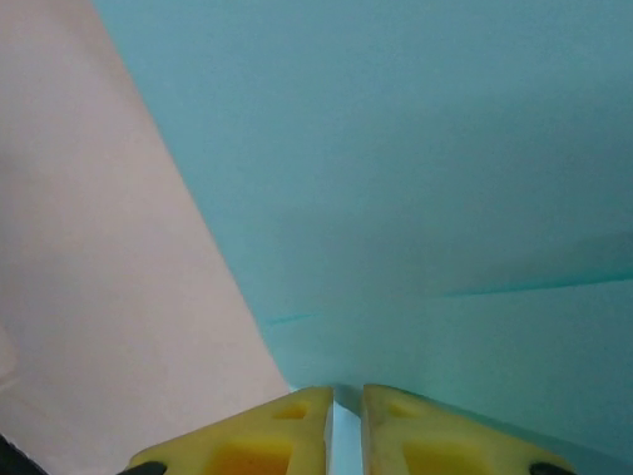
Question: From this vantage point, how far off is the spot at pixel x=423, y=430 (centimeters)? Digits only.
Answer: 7.2

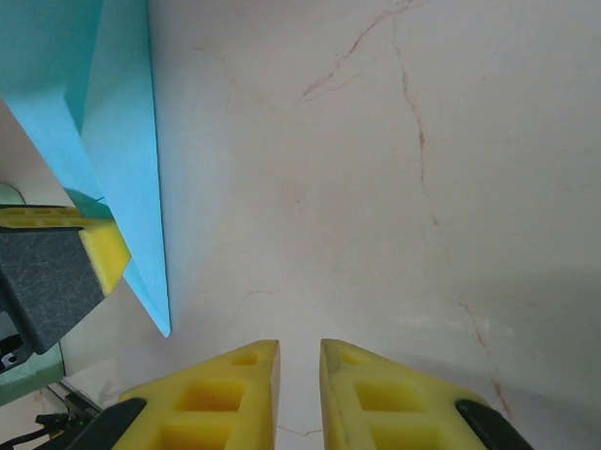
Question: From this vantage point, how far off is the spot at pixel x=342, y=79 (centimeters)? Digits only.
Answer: 11.6

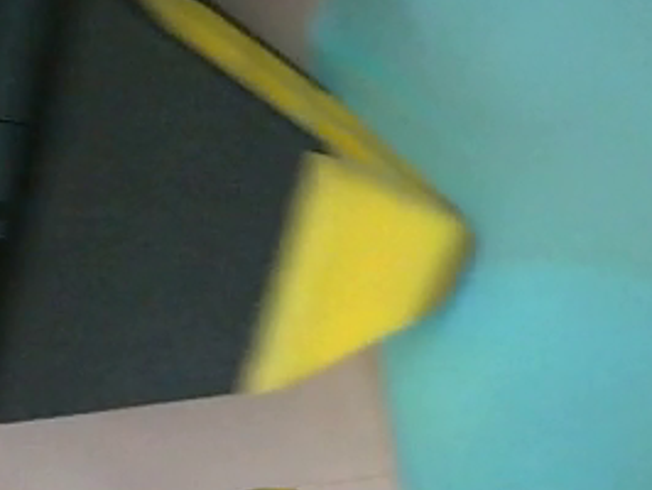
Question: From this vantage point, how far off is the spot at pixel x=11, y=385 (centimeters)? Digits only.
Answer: 13.1

